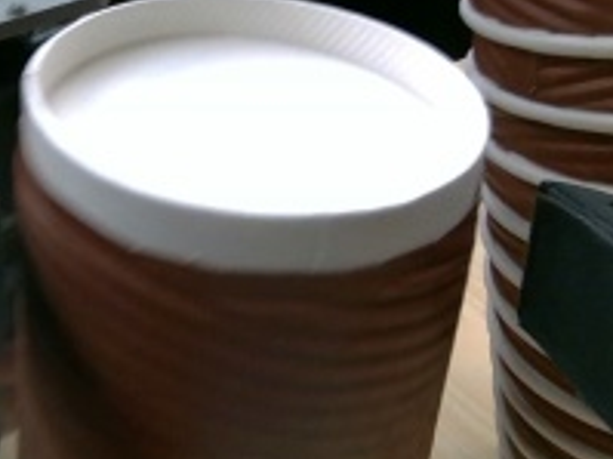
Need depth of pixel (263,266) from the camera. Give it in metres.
0.081 m.
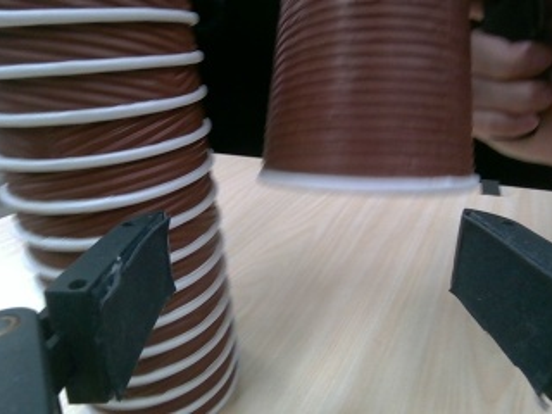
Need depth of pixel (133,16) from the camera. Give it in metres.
0.119 m.
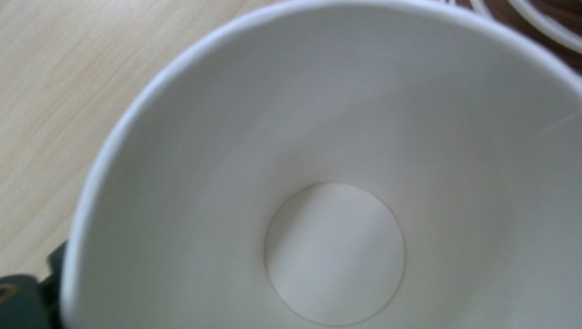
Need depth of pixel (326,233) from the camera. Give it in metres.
0.120 m.
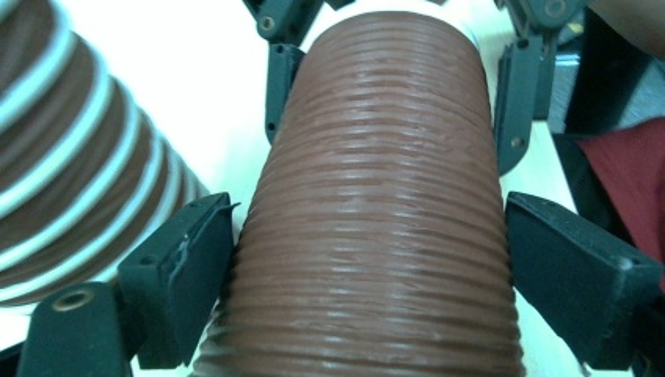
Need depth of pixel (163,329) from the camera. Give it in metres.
0.066 m.
